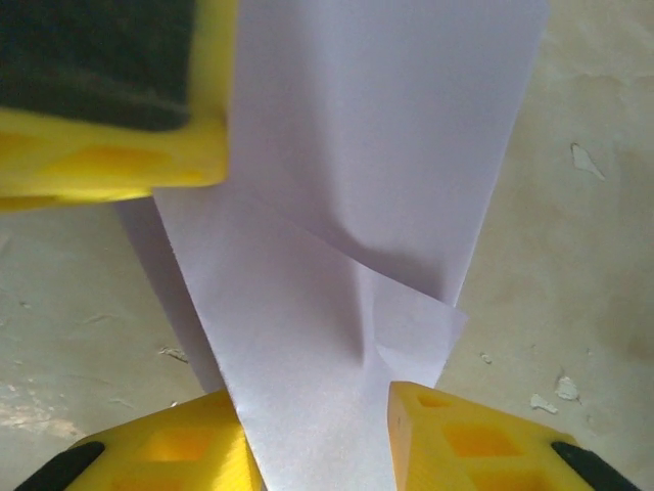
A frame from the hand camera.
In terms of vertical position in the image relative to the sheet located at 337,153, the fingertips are further down.
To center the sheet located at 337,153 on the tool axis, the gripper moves 0.1 inches right and 1.9 inches up.
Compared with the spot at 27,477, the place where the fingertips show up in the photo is higher.
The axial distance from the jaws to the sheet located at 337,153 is 1.5 inches.
